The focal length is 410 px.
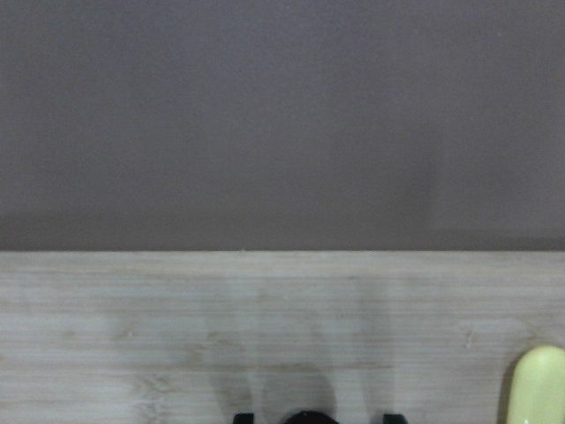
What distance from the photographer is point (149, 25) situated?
131mm

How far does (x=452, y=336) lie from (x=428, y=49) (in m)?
0.098

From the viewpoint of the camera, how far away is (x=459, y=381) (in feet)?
0.484

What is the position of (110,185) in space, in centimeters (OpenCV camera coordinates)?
(-6.1, -0.9, 14.4)

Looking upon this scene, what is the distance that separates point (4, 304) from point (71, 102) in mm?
71

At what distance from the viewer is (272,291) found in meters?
0.138

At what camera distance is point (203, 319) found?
0.458 ft

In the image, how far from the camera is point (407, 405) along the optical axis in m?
0.150

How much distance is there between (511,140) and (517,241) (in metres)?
0.038

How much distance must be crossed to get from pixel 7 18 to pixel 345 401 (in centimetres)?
17.3

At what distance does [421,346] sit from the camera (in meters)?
0.144

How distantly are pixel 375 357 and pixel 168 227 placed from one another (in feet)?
0.287

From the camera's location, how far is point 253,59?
0.134 meters

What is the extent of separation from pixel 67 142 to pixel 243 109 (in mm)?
61

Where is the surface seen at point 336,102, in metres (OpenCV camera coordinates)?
(0.018, -0.037, 0.138)

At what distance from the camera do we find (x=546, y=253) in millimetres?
142

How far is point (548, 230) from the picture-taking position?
0.152 metres

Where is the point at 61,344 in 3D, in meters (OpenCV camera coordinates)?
(-0.077, 0.046, 0.141)
